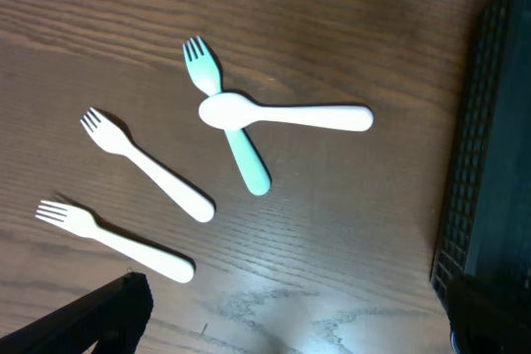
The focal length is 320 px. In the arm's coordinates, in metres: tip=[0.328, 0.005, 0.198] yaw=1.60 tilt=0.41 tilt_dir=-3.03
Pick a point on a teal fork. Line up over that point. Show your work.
Teal fork: at (204, 70)
Where the gripper would land: (302, 202)
Error right in the image ≈ -0.090 m
Error up in the image ≈ 0.122 m
Image right, in the arm's axes = (cos(yaw), sin(yaw)) = (cos(1.60), sin(1.60)) = (-0.029, 1.000)
Image up, in the arm's axes = (-sin(yaw), cos(yaw)) = (-1.000, -0.029)
Move = error right · image right + error up · image up = -0.090 · (-0.029, 1.000) + 0.122 · (-1.000, -0.029) = (-0.119, -0.094) m
New position = tip + move = (0.328, 0.005) + (-0.119, -0.094) = (0.209, -0.089) m
Distance to move = √((-0.119)² + (-0.094)²) = 0.152 m
Already lined up (within 0.02 m)? 0.152 ≥ 0.02, so no
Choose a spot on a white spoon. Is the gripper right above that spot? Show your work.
White spoon: at (227, 111)
Where the gripper would land: (302, 202)
Error right in the image ≈ -0.069 m
Error up in the image ≈ 0.084 m
Image right, in the arm's axes = (cos(yaw), sin(yaw)) = (cos(1.60), sin(1.60)) = (-0.029, 1.000)
Image up, in the arm's axes = (-sin(yaw), cos(yaw)) = (-1.000, -0.029)
Move = error right · image right + error up · image up = -0.069 · (-0.029, 1.000) + 0.084 · (-1.000, -0.029) = (-0.082, -0.071) m
New position = tip + move = (0.328, 0.005) + (-0.082, -0.071) = (0.246, -0.066) m
Distance to move = √((-0.082)² + (-0.071)²) = 0.108 m
Lined up (within 0.02 m)? 0.108 ≥ 0.02, so no
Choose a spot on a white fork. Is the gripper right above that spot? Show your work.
White fork: at (105, 132)
Where the gripper would land: (302, 202)
Error right in the image ≈ -0.189 m
Error up in the image ≈ 0.066 m
Image right, in the arm's axes = (cos(yaw), sin(yaw)) = (cos(1.60), sin(1.60)) = (-0.029, 1.000)
Image up, in the arm's axes = (-sin(yaw), cos(yaw)) = (-1.000, -0.029)
Move = error right · image right + error up · image up = -0.189 · (-0.029, 1.000) + 0.066 · (-1.000, -0.029) = (-0.061, -0.191) m
New position = tip + move = (0.328, 0.005) + (-0.061, -0.191) = (0.267, -0.186) m
Distance to move = √((-0.061)² + (-0.191)²) = 0.201 m
Lined up (within 0.02 m)? 0.201 ≥ 0.02, so no
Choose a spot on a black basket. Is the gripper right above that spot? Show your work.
Black basket: at (522, 229)
Where the gripper would land: (302, 202)
Error right in the image ≈ 0.200 m
Error up in the image ≈ -0.021 m
Image right, in the arm's axes = (cos(yaw), sin(yaw)) = (cos(1.60), sin(1.60)) = (-0.029, 1.000)
Image up, in the arm's axes = (-sin(yaw), cos(yaw)) = (-1.000, -0.029)
Move = error right · image right + error up · image up = 0.200 · (-0.029, 1.000) + (-0.021) · (-1.000, -0.029) = (0.015, 0.201) m
New position = tip + move = (0.328, 0.005) + (0.015, 0.201) = (0.343, 0.206) m
Distance to move = √(0.015² + 0.201²) = 0.202 m
Lined up (within 0.02 m)? 0.202 ≥ 0.02, so no
